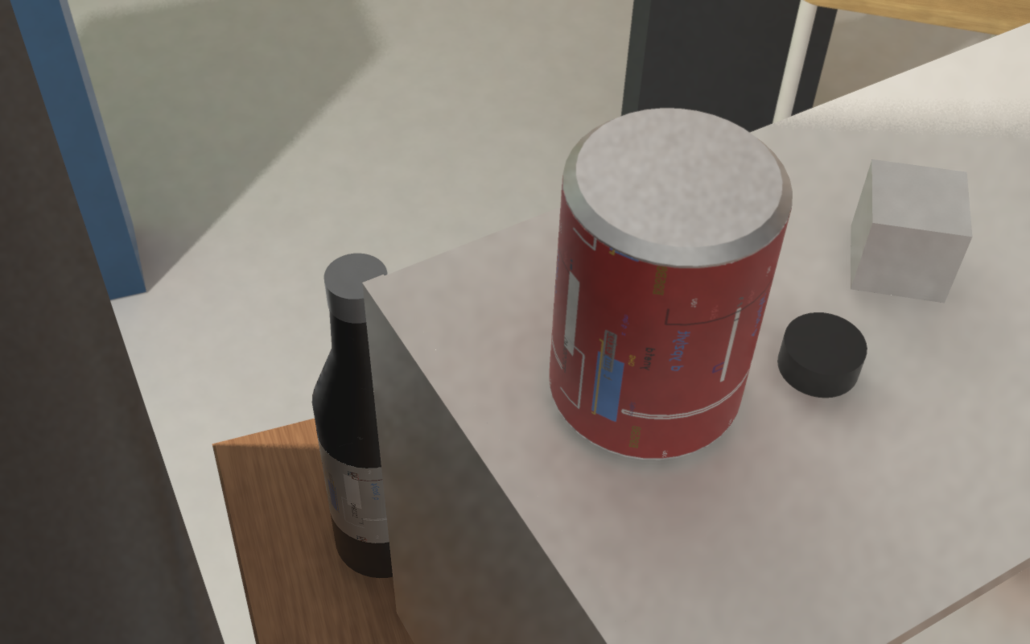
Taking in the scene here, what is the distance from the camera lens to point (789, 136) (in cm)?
57.8

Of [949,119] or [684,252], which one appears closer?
[684,252]

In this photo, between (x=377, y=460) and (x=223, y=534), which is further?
(x=223, y=534)

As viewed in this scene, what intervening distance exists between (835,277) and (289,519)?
39.3cm

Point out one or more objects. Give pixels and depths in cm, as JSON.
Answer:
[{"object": "cap", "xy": [821, 354], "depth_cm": 47.2}, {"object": "cube", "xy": [910, 231], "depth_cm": 48.5}]

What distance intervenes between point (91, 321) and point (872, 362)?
1.126 feet

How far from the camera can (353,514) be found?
0.689m

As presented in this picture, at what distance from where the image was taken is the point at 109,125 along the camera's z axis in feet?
7.948

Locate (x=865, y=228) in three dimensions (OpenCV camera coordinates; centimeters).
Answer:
(14.2, -3.8, 50.0)

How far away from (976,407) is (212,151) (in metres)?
2.081

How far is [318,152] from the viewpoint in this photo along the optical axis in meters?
2.383

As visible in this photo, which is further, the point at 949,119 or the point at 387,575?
the point at 387,575

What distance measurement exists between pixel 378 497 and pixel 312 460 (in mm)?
133

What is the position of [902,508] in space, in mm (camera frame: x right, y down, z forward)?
(139, 67, 444)

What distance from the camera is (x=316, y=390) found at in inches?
25.33

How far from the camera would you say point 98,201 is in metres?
1.955

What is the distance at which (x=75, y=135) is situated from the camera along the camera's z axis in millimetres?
1852

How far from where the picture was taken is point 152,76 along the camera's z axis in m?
2.525
